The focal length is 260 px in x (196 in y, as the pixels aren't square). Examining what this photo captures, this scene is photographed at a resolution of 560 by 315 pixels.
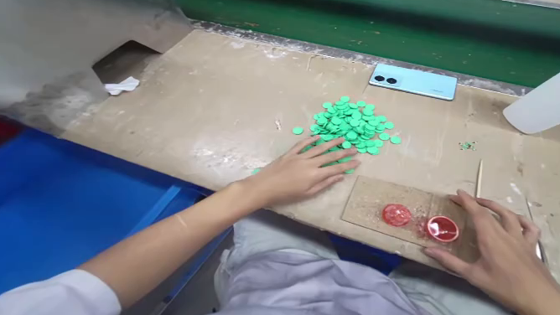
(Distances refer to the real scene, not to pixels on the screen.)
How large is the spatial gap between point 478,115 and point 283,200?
0.390 meters

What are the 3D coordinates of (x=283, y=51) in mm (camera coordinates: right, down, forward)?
(5, -308, 533)

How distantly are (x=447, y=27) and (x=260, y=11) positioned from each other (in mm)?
474

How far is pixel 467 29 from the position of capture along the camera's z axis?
19.28 inches

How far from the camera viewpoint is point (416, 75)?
45.3 cm

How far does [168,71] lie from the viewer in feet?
1.854

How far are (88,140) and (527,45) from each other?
3.080 ft

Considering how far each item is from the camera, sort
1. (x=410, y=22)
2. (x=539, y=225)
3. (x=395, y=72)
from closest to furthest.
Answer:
(x=539, y=225), (x=395, y=72), (x=410, y=22)

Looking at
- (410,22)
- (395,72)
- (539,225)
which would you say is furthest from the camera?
(410,22)

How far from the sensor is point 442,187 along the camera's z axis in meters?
0.384

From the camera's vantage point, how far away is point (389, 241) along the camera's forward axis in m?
0.377

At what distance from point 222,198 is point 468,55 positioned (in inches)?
23.40

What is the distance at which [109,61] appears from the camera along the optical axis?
1.947 ft

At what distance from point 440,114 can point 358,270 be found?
0.393m

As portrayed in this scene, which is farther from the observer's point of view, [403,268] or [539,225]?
[403,268]

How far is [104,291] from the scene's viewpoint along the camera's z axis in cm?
32.3

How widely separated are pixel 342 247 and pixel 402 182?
30.4cm

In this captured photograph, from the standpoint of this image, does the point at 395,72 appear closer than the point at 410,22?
Yes

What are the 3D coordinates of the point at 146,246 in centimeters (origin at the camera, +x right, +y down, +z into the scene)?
(-13.8, 12.0, 35.1)

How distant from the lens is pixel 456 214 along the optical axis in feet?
1.205

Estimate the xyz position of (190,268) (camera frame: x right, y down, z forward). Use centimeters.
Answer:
(-25.2, 41.8, 97.2)

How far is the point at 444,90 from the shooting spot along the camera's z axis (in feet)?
1.423
